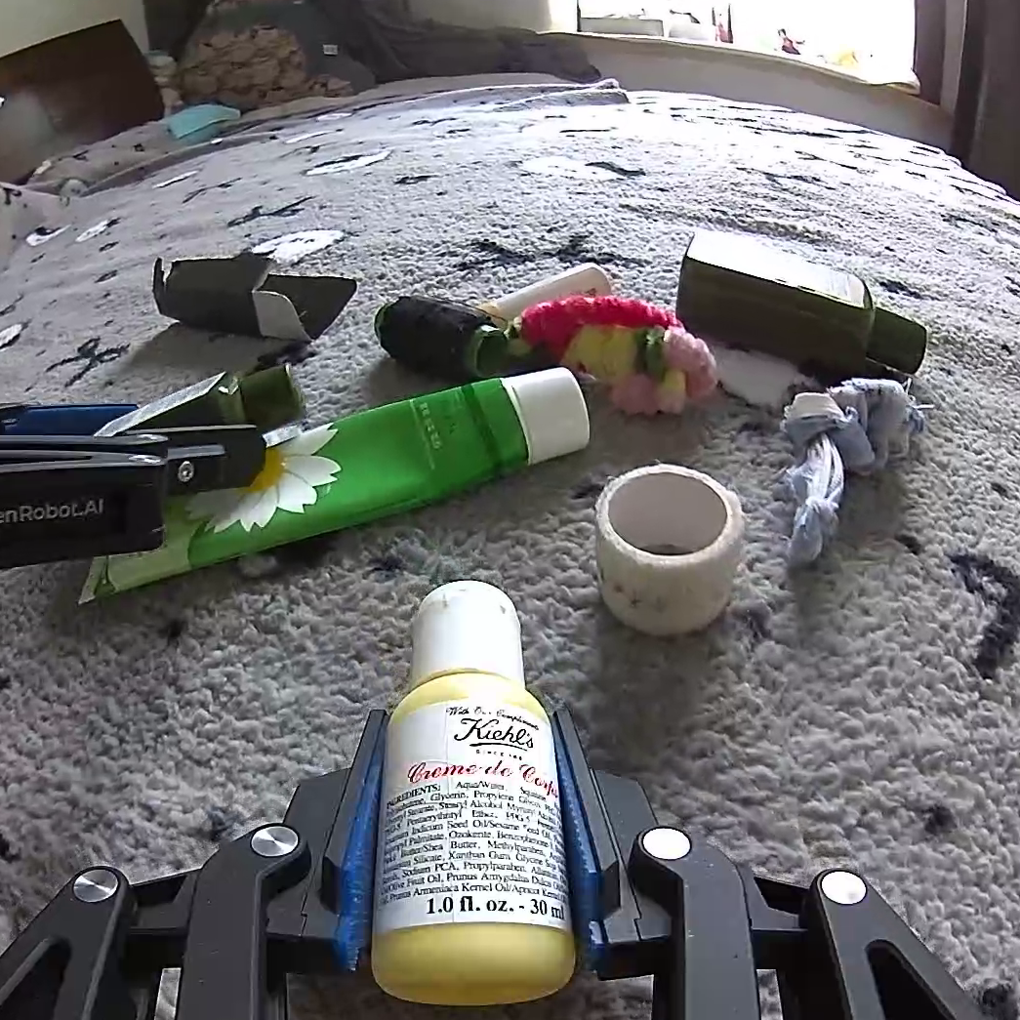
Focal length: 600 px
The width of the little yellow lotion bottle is 2.8cm.
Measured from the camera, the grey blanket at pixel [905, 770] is 10.1cm away.
